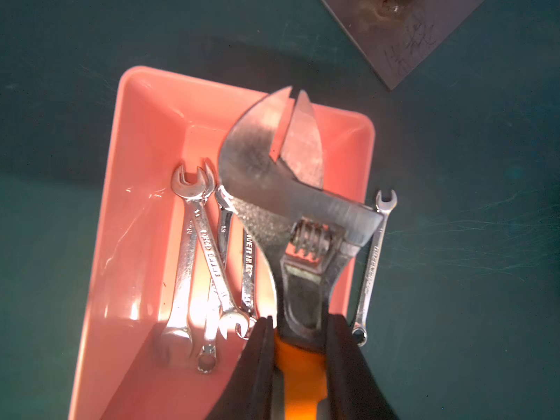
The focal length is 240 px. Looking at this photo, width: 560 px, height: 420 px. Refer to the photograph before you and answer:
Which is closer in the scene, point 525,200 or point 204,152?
point 204,152

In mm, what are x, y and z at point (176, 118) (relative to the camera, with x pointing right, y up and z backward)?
(-87, 72, -201)

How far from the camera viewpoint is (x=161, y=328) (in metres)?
0.227

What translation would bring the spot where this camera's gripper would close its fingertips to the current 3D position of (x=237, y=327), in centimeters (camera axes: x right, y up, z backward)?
(-4.5, -5.8, -13.7)

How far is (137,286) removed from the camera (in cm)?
18.9

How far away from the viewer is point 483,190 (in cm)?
24.8

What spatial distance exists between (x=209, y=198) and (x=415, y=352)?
262 mm

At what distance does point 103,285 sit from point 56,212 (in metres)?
0.123

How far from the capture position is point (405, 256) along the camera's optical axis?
24.3 centimetres

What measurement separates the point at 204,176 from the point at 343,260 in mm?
169

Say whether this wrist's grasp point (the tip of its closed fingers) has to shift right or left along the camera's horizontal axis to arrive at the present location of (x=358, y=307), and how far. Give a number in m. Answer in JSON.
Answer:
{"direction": "right", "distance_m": 0.077}

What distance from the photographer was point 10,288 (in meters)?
0.219

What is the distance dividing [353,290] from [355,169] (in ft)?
0.423

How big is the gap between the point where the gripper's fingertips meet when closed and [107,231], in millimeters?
122

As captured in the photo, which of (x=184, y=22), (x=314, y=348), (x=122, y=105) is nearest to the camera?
(x=314, y=348)

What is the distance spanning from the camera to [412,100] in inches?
9.34

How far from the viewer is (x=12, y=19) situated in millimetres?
209

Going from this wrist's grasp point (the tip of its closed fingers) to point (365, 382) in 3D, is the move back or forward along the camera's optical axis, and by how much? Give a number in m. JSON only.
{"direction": "back", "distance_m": 0.034}

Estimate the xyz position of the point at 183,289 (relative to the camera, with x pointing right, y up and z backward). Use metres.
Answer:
(-0.090, -0.069, -0.227)

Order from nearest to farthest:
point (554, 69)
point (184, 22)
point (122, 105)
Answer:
1. point (122, 105)
2. point (184, 22)
3. point (554, 69)

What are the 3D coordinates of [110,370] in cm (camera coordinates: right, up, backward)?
(-11.9, -10.5, -17.2)

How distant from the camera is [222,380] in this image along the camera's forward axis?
0.726 feet

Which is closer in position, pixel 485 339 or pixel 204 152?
pixel 204 152

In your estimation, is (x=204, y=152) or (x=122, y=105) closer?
(x=122, y=105)

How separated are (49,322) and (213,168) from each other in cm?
19.5

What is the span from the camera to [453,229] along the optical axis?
247mm

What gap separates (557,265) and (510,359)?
0.114 m
